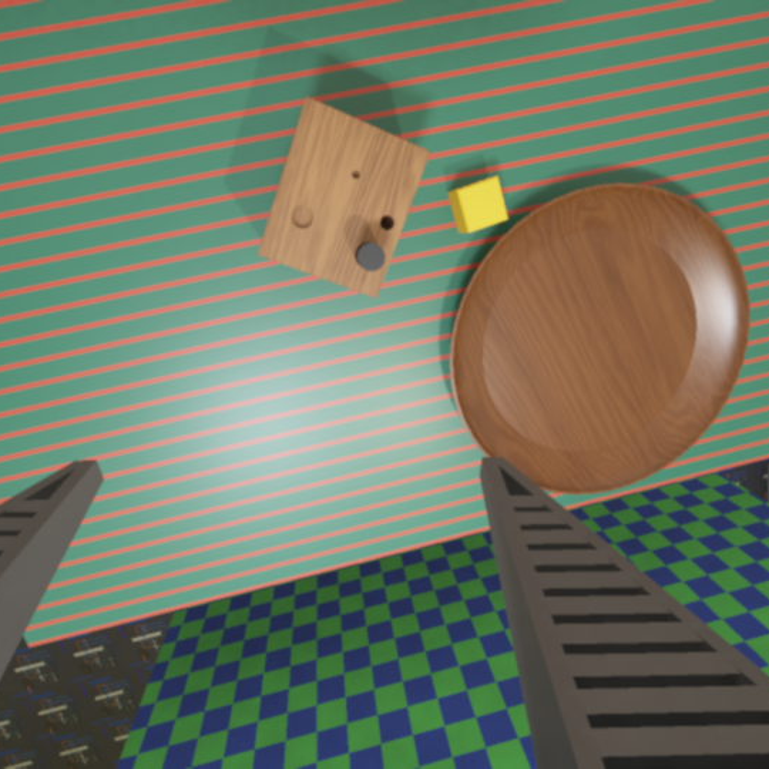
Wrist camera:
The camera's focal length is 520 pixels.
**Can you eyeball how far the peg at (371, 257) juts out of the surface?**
About 2.5 cm

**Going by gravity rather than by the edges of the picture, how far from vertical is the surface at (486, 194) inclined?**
About 90°

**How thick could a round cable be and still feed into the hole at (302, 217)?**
About 1.3 cm

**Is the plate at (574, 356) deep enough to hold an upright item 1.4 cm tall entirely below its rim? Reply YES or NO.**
YES

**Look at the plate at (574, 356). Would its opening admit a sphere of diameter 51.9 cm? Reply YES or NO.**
NO

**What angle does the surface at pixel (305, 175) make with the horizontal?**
About 0°

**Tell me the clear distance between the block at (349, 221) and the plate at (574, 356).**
About 6.9 cm

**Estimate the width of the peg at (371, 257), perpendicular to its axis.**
About 1.6 cm

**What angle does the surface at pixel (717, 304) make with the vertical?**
About 62°

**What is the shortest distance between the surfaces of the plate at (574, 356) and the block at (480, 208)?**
About 0.8 cm

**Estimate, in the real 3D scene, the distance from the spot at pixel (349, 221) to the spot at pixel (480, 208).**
About 10.9 cm

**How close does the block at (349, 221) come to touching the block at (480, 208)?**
About 3.4 cm

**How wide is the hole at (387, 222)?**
About 0.9 cm

